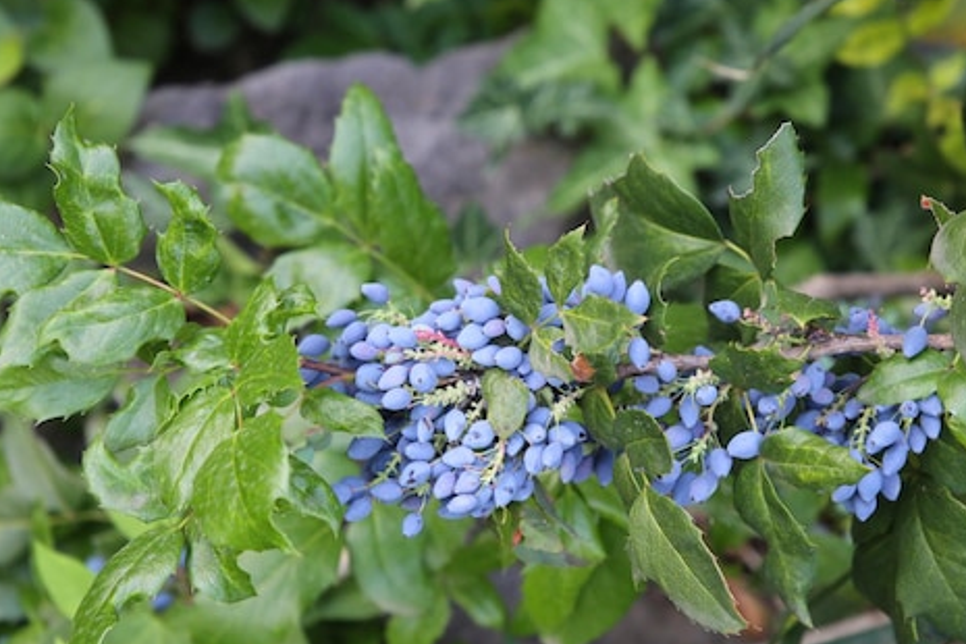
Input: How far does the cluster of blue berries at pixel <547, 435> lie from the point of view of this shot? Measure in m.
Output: 0.609 m.
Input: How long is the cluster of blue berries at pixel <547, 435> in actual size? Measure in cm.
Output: 19.0 cm.
